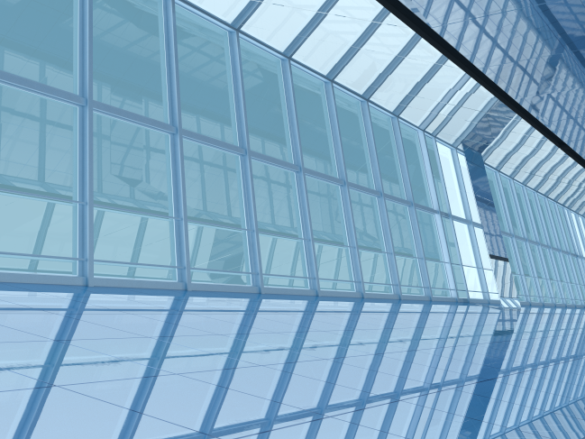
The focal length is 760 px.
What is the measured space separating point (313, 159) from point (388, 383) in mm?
34393

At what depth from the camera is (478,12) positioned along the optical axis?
8807 mm

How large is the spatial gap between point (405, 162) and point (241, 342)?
14.6 m

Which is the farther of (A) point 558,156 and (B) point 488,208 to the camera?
(B) point 488,208

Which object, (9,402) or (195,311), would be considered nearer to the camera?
(9,402)

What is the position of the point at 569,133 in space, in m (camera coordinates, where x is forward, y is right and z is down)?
(15.44, 5.45, -1.67)

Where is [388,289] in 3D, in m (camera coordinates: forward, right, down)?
(37.48, 4.31, 2.94)

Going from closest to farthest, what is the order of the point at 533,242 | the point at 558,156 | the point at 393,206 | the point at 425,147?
the point at 558,156 → the point at 425,147 → the point at 533,242 → the point at 393,206

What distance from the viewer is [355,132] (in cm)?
4081

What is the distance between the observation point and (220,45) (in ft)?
151

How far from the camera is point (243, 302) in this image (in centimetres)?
1093

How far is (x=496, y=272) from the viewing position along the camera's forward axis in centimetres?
2228

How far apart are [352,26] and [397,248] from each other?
28.5 m

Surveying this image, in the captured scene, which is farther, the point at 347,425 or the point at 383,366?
the point at 383,366

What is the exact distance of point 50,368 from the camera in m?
4.51

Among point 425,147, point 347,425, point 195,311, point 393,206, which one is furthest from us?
point 393,206

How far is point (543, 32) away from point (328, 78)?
802 centimetres

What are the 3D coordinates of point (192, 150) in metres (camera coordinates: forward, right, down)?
(44.56, -5.73, -3.87)

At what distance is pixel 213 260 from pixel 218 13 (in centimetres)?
2984

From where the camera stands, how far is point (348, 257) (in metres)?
37.8

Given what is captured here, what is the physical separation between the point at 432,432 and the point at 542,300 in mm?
27606

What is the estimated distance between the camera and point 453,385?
6305mm

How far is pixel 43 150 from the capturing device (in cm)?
5069
